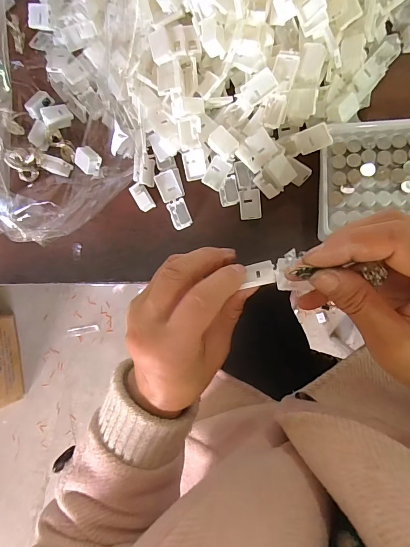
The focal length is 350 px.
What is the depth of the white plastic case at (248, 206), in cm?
32.9
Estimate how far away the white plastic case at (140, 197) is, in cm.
34.1
